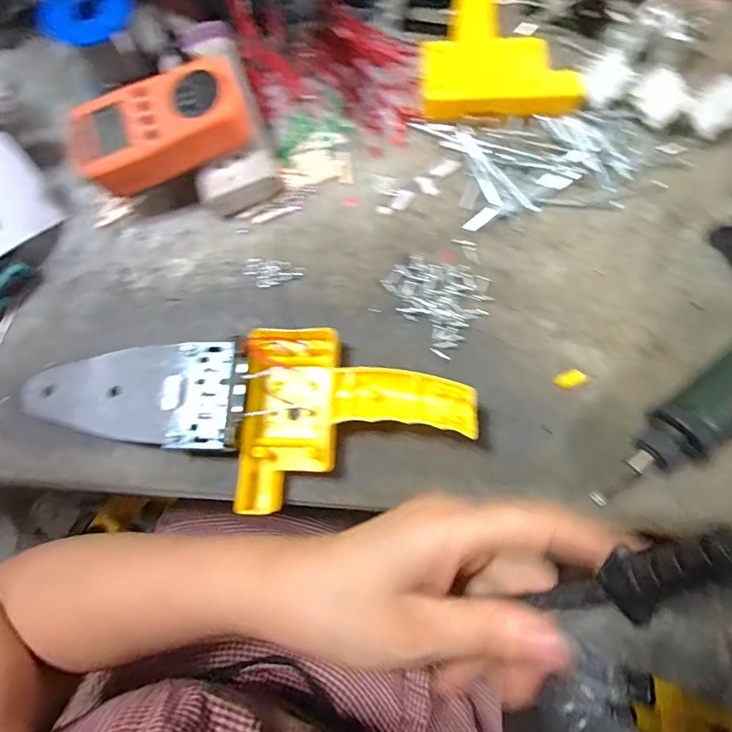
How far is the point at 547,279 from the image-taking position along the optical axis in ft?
1.15

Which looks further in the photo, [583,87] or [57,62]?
[57,62]

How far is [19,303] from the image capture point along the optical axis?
347 mm

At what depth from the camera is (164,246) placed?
0.36 m

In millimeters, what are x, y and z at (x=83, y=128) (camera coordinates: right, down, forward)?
(-214, -180, 333)

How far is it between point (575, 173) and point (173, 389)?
14.37 inches

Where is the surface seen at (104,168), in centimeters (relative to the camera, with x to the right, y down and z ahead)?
(-19.0, -14.3, 31.8)

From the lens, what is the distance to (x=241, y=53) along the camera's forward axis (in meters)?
0.39

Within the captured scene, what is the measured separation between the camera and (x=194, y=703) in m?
0.24

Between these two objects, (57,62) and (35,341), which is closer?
(35,341)

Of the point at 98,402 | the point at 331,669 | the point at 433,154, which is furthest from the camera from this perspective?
the point at 433,154

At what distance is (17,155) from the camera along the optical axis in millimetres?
342

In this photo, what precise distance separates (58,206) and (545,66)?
42.2cm

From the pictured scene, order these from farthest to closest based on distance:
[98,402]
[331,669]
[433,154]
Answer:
[433,154] > [331,669] > [98,402]

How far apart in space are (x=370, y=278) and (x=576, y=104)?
0.768 ft

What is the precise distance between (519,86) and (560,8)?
129 mm

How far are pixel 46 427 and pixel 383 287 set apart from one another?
26.6 cm

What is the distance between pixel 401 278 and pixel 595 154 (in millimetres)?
202

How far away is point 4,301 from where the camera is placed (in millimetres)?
343

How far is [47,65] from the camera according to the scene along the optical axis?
1.359ft

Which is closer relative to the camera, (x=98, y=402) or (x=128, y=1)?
(x=98, y=402)

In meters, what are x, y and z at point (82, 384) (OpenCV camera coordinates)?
(-0.204, 0.013, 0.317)

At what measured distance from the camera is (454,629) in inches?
6.18
